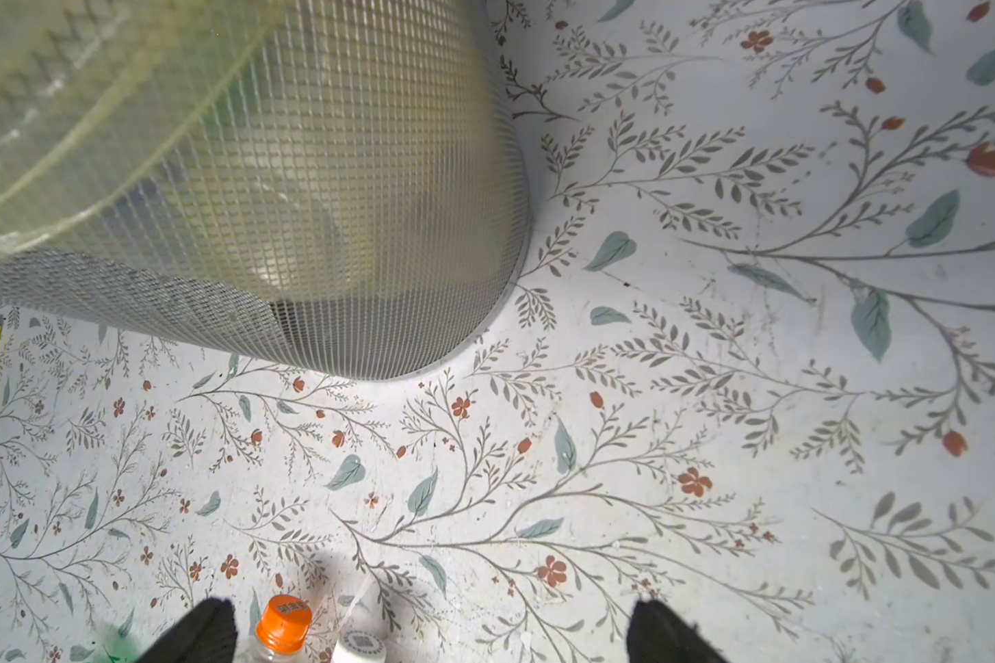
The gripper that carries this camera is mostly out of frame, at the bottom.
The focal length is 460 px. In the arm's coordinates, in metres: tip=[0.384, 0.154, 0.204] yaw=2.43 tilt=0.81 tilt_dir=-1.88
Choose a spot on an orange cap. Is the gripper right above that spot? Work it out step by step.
Orange cap: at (285, 624)
Going straight down, the gripper lands at: (563, 547)
Error right in the picture ≈ -0.162 m
Error up in the picture ≈ -0.045 m
Picture right, in the arm's axes = (cos(yaw), sin(yaw)) = (cos(2.43), sin(2.43)) = (-0.757, 0.653)
Picture up, in the arm's axes = (-sin(yaw), cos(yaw)) = (-0.653, -0.757)
Move = error right · picture right + error up · picture up = -0.162 · (-0.757, 0.653) + (-0.045) · (-0.653, -0.757) = (0.152, -0.072) m
New position = tip + move = (0.384, 0.154) + (0.152, -0.072) = (0.536, 0.082) m
Distance to move = √(0.152² + (-0.072)²) = 0.168 m
Lined up (within 0.02 m)? 0.168 ≥ 0.02, so no
